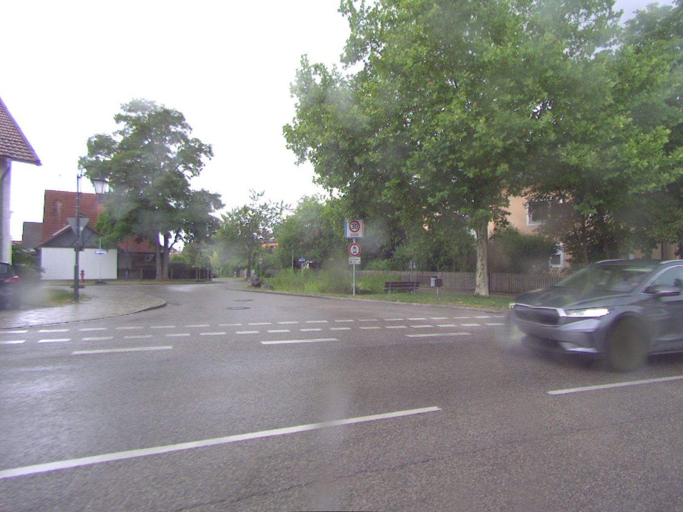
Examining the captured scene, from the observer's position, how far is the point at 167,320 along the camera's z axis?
955 cm

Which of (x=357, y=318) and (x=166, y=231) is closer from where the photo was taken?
(x=357, y=318)

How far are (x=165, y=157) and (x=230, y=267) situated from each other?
31.1 m

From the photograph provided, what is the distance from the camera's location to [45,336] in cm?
742

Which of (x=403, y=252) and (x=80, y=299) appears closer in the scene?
(x=80, y=299)

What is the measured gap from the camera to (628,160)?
11479mm

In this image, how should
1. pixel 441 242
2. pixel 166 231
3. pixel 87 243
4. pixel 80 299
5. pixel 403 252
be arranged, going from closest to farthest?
pixel 80 299
pixel 441 242
pixel 403 252
pixel 166 231
pixel 87 243

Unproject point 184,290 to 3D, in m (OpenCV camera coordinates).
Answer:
(-7.89, 1.66, 21.04)

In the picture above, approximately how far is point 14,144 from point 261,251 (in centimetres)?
3850

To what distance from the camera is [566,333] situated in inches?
263

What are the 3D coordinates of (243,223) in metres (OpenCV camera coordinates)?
(-10.88, -3.44, 46.41)

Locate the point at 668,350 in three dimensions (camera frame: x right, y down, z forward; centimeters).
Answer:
(555, 155, 718)

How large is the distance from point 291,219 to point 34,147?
2895 cm

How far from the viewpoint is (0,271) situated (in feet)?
40.2

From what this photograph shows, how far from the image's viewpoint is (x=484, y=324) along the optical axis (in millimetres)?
9899

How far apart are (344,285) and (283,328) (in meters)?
12.4

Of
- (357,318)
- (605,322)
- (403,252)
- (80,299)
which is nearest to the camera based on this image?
(605,322)

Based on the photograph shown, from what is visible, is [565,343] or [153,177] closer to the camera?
[565,343]

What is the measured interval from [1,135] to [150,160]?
54.2 feet

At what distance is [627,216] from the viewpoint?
52.3ft

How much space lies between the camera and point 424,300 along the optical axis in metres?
15.4

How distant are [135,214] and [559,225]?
29777 millimetres

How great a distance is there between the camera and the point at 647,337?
20.7ft
